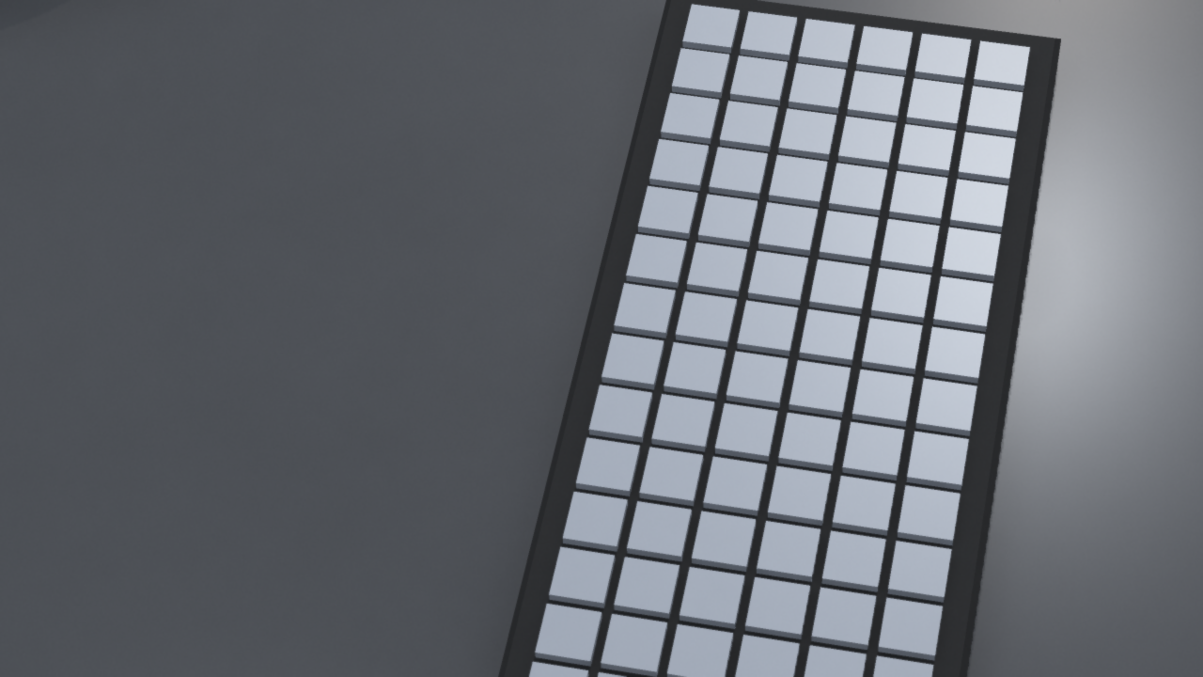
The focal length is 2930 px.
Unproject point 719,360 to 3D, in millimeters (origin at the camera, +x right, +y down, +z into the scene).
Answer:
(36, 7, 883)

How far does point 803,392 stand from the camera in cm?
87.6

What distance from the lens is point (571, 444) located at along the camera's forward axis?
0.87m

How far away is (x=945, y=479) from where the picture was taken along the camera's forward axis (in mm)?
857

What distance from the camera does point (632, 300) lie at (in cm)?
89.7

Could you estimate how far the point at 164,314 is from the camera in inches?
36.30

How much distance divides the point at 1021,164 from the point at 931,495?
5.05 inches

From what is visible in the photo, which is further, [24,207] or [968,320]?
[24,207]

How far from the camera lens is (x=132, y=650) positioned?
85.5 centimetres

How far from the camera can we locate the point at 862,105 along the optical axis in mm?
937

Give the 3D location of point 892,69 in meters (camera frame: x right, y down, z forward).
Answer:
(0.094, -0.087, 0.945)

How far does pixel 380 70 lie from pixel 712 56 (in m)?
0.11

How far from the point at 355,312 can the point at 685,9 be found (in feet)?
0.50

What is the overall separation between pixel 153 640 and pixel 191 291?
0.409 feet

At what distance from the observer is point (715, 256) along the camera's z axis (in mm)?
905

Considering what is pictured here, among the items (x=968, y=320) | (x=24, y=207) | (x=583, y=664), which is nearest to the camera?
(x=583, y=664)

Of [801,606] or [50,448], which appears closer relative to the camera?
[801,606]
